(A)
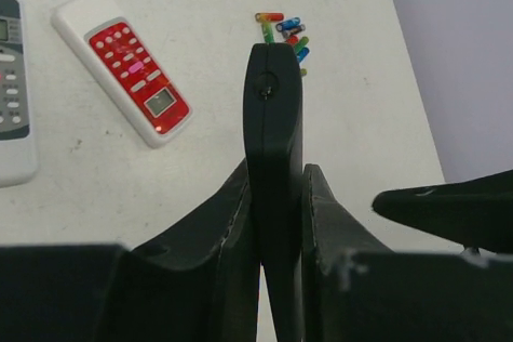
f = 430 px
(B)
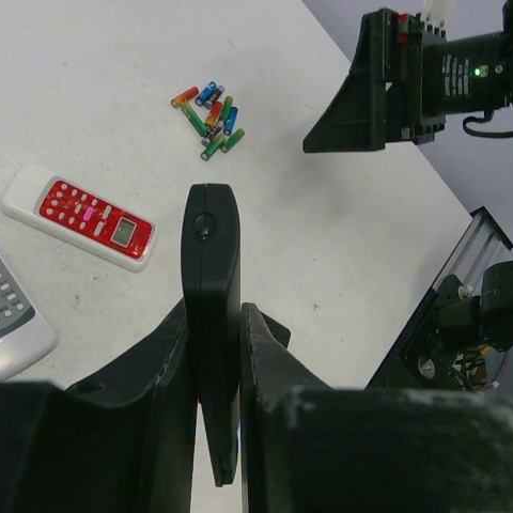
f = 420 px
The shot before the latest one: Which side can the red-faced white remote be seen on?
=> Left
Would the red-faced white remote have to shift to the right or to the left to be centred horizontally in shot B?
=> Right
